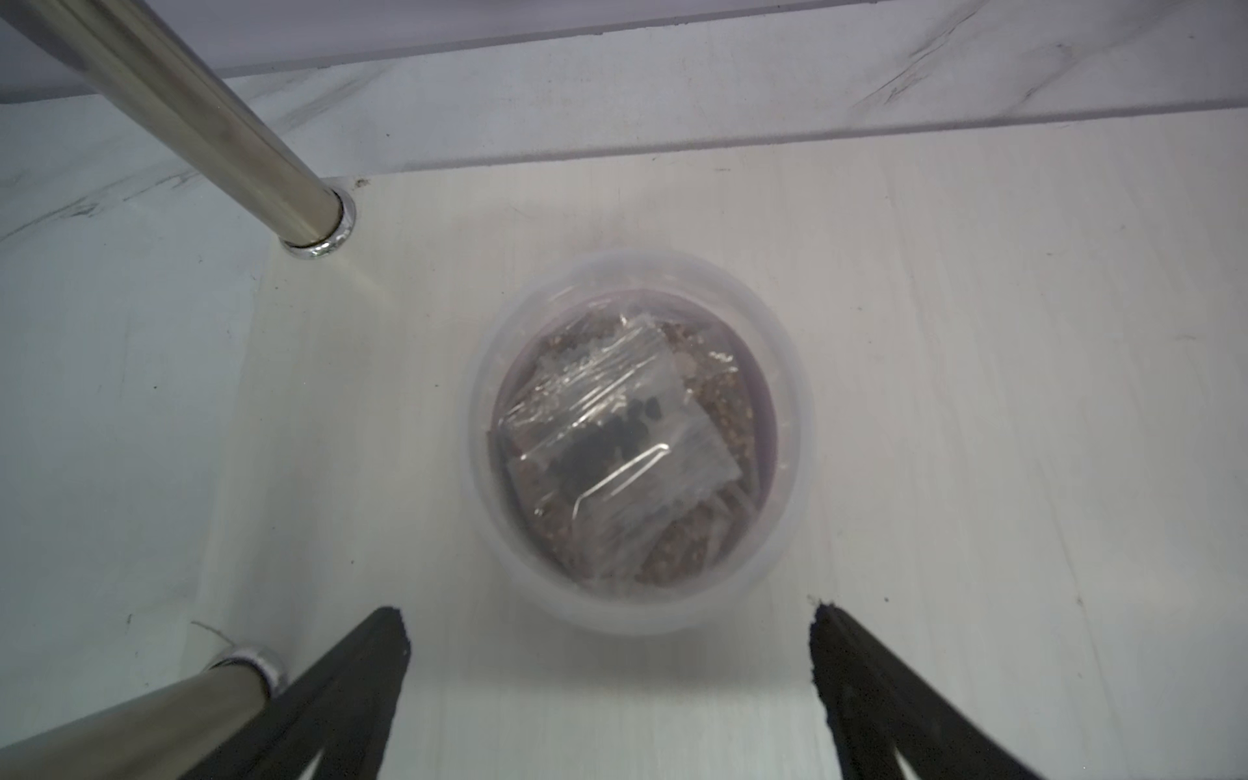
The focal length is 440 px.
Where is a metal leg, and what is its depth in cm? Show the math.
Location: (203, 115)
Edge pixels: (158, 139), (213, 71)
Span in pixels = sqrt((213 - 158)^2 + (139 - 71)^2) = 87 px
True span: about 2.4 cm
Distance from the camera = focal length * true span / span in pixels = 440 * 2.4 / 87 = 12.1 cm
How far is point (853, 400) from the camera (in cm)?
14.5
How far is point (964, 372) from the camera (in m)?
0.14
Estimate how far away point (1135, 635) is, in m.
0.12
